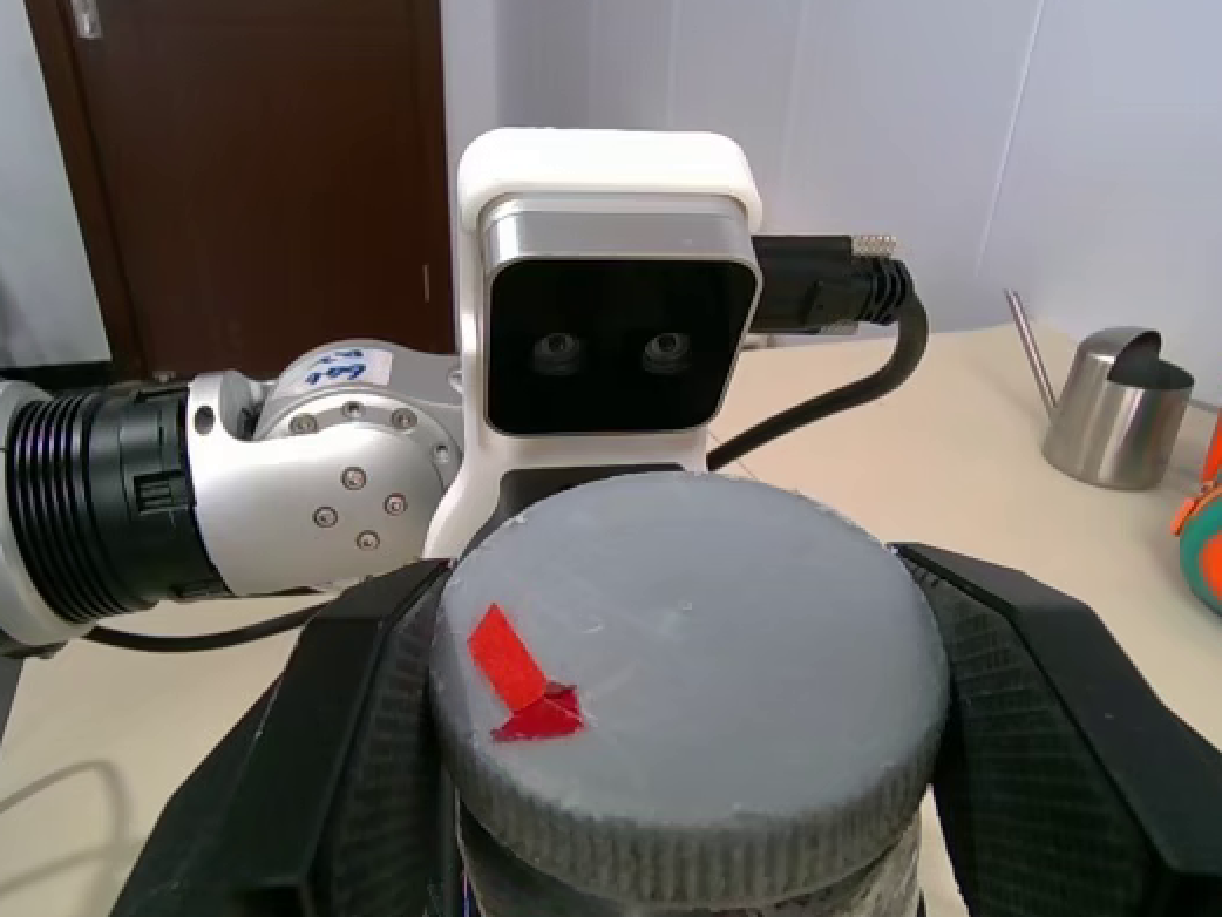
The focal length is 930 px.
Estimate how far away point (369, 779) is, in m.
0.07
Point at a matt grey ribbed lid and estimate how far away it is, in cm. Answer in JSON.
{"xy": [749, 655], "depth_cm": 8.2}
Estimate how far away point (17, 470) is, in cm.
21.1
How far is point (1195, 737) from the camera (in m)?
0.06
